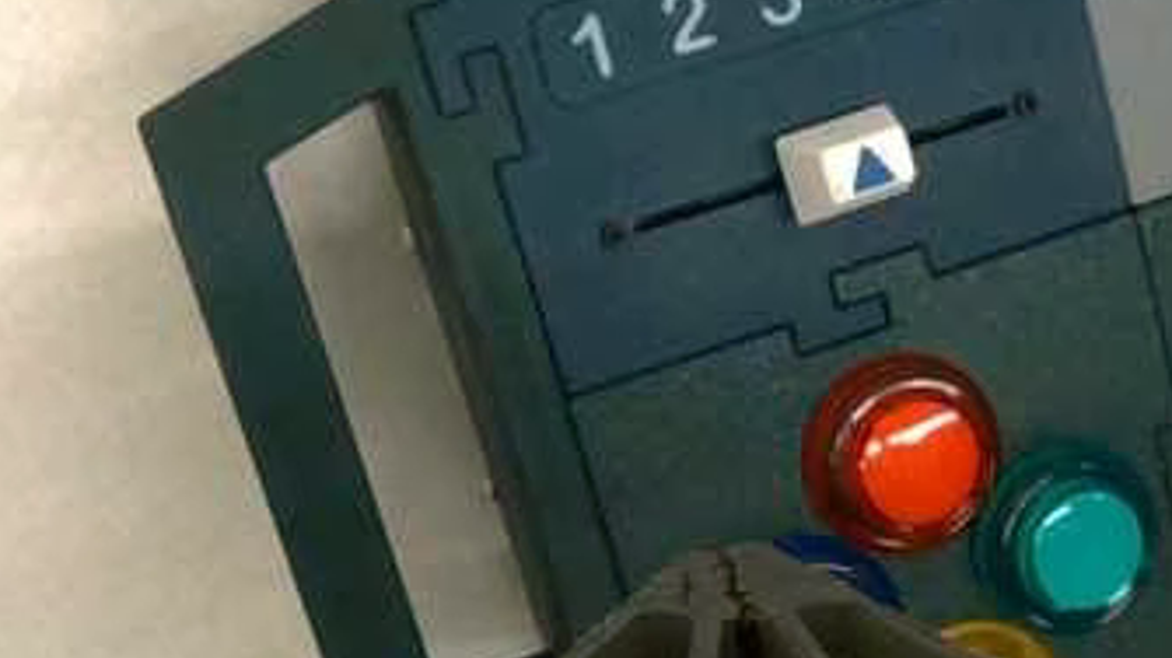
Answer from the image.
red button pixel: (904, 456)
the small round teal-green button depth estimate: 24.3 centimeters
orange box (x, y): no orange box visible
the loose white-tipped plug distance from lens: not in view
